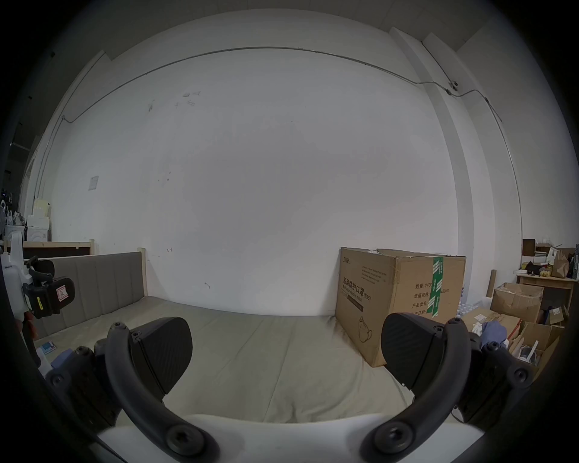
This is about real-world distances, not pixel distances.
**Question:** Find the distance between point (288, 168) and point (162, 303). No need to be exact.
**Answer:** It's about 137 cm.

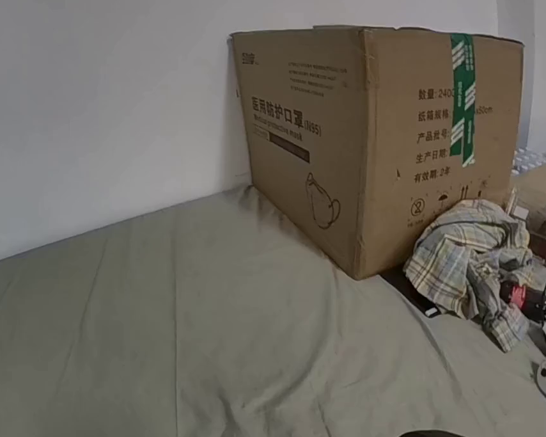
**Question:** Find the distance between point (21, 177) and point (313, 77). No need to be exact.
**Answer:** It's about 86 cm.

